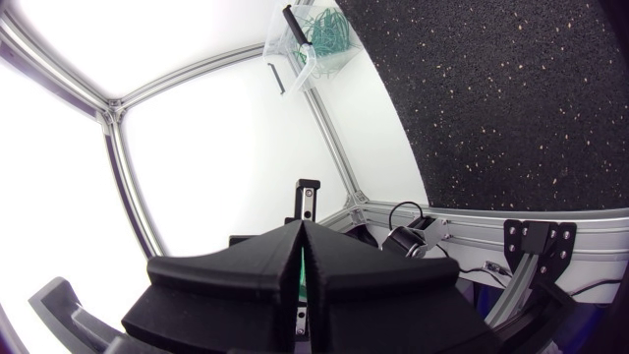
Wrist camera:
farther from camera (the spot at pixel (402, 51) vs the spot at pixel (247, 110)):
The spot at pixel (247, 110)
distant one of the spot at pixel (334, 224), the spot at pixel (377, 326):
The spot at pixel (334, 224)
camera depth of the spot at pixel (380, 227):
77.5 cm
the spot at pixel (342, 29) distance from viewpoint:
48.3 cm
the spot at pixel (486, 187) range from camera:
31.6 cm
